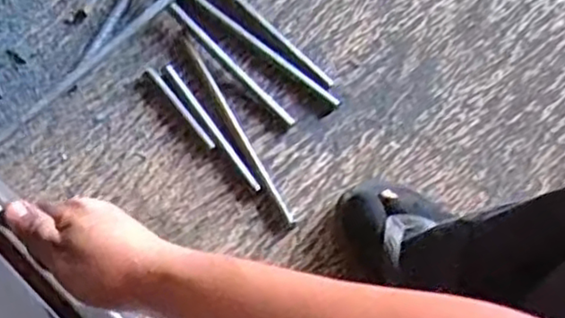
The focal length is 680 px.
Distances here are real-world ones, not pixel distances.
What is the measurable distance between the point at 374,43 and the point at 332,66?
0.056 metres

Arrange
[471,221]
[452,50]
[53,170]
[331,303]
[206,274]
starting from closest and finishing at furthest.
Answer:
[331,303], [206,274], [471,221], [53,170], [452,50]

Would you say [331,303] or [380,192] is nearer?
[331,303]

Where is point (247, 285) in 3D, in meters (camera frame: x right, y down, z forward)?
(-0.019, 0.067, 0.360)

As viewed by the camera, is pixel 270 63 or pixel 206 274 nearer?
pixel 206 274

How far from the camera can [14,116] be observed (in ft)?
2.251

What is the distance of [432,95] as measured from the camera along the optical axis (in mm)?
760

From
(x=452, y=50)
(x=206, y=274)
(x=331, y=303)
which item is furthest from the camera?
(x=452, y=50)

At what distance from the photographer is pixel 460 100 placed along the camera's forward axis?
76.0cm

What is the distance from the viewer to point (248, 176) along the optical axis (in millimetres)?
691

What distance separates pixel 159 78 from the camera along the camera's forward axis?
70.8 centimetres

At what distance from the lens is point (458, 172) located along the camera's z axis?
2.410 ft

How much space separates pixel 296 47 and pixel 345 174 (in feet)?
0.489

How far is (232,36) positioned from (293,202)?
19.3cm

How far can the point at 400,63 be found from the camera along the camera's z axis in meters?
0.766

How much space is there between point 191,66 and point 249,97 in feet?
0.229

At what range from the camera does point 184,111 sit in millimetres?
702

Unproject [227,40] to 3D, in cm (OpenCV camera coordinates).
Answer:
(-5.9, -12.7, 73.7)

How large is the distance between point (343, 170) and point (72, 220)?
0.358 m

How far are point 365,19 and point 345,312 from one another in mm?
512

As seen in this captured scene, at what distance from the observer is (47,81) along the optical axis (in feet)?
2.312

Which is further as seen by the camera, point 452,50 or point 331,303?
point 452,50

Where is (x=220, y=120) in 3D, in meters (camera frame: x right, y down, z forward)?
(-0.065, -0.040, 0.709)
